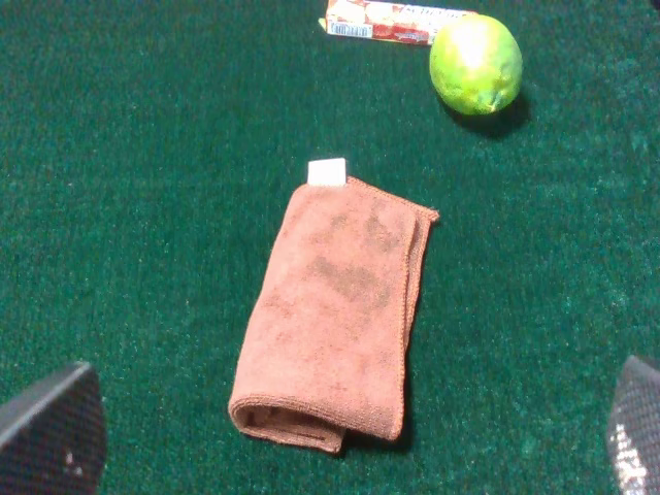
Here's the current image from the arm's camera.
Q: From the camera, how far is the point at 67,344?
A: 15.0 inches
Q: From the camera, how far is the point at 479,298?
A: 15.9 inches
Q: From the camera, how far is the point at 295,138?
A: 18.6 inches
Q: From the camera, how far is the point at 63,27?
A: 20.9 inches
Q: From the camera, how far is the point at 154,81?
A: 19.7 inches
